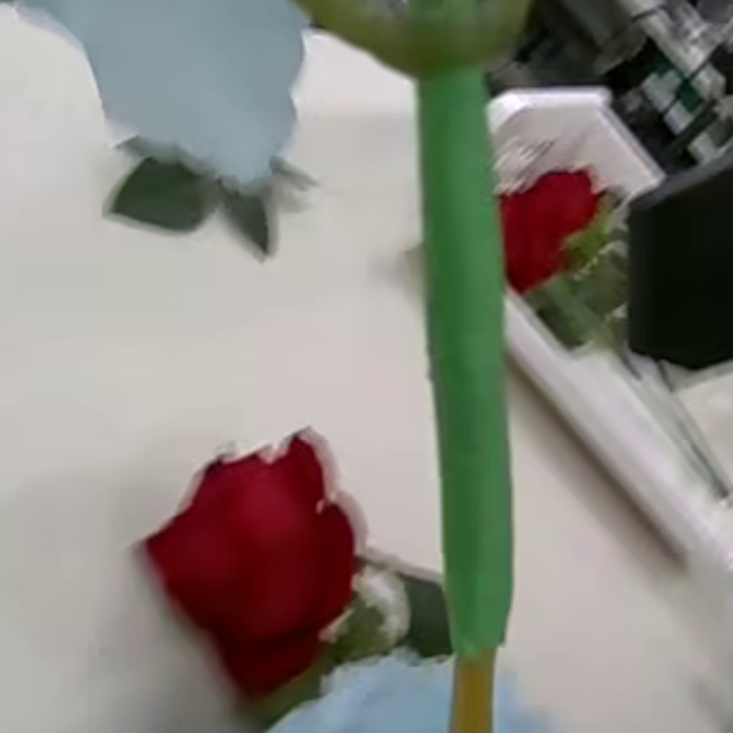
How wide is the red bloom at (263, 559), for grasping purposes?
~7.0 centimeters

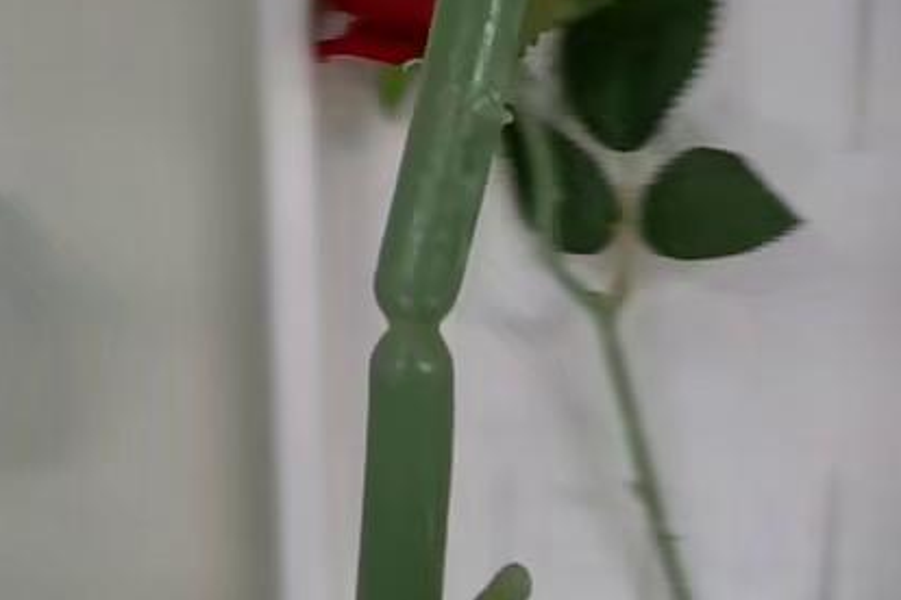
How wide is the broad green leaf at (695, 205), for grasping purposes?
~3.3 centimeters

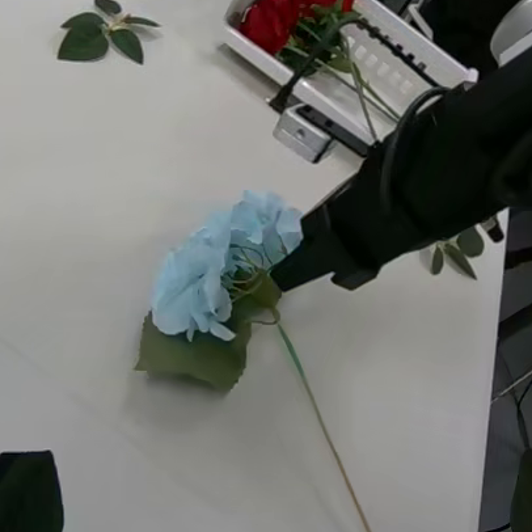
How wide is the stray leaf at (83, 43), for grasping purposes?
~5.2 centimeters

